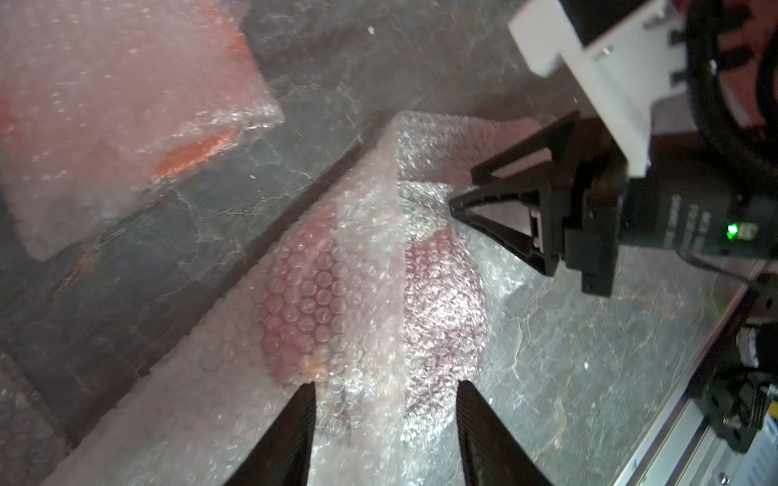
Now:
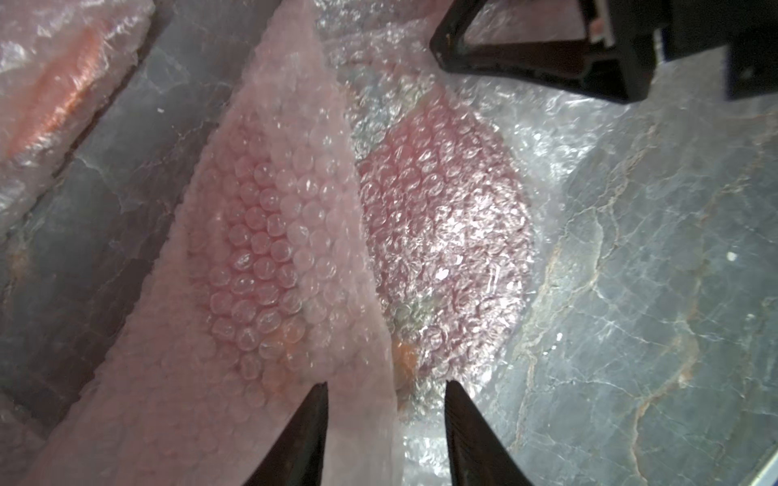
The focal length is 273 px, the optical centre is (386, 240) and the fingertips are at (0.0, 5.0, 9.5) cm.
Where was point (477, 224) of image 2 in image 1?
[456, 315]
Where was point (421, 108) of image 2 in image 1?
[435, 237]
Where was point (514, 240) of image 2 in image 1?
[476, 330]
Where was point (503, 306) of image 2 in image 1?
[465, 371]
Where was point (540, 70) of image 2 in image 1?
[507, 243]
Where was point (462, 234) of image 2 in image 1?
[446, 319]
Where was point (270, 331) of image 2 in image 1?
[321, 361]
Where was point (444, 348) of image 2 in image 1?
[427, 394]
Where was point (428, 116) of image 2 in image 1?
[439, 244]
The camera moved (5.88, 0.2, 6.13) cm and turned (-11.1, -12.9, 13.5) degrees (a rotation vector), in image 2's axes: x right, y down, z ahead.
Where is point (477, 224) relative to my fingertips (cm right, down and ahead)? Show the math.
Same point in image 1: (456, 315)
Lens distortion: small
Corrected for the turn = (456, 315) rotated by (11.1, 12.9, -13.5) degrees = (534, 238)
Shift in x = 534 - 477 = 57 px
Pixels from centre = 534 - 386 = 148 px
Depth = (focal length × move right - pixels from centre × move ahead) / shift = (273 × 5.88 - 148 × 6.13) / 57 = (1605.24 - 907.24) / 57 = 698 / 57 = 12.2 cm
Right of the camera = (x - centre x) × depth / focal length = (477 - 386) × 12.2 / 273 = 4.1 cm
Down from the camera = (y - centre y) × depth / focal length = (224 - 240) × 12.2 / 273 = -0.7 cm
Offset = (right, down, depth) - fingertips = (4.1, -0.7, 12.2) - (0.0, 5.0, 9.5) = (4.1, -5.7, 2.7) cm
Between the fingers? no
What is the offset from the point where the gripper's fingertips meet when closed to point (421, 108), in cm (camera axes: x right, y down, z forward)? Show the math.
Same point in image 1: (435, 237)
Lens distortion: small
Corrected for the turn = (435, 237) rotated by (11.1, 12.9, -13.5) degrees = (495, 161)
Shift in x = 495 - 421 = 74 px
Pixels from centre = 495 - 386 = 109 px
Depth = (focal length × move right - pixels from centre × move ahead) / shift = (273 × 5.88 - 109 × 6.13) / 74 = (1605.24 - 668.17) / 74 = 937.07 / 74 = 12.7 cm
Right of the camera ≈ 1.6 cm
Down from the camera ≈ -5.8 cm
Offset = (right, down, depth) - fingertips = (1.6, -5.8, 12.7) - (0.0, 5.0, 9.5) = (1.6, -10.8, 3.2) cm
Between the fingers? no
